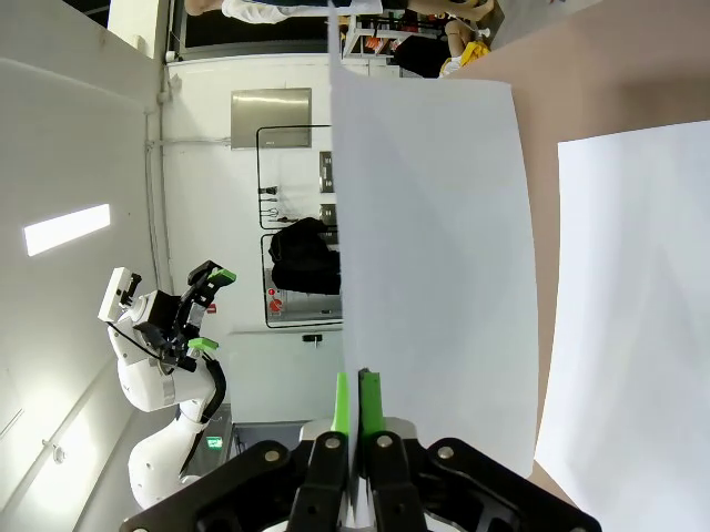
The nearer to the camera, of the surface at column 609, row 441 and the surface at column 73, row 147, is the surface at column 609, row 441.
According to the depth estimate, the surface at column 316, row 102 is 406 centimetres from the camera.
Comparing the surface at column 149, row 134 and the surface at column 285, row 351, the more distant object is the surface at column 285, row 351.
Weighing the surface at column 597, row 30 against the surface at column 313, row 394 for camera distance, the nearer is the surface at column 597, row 30.
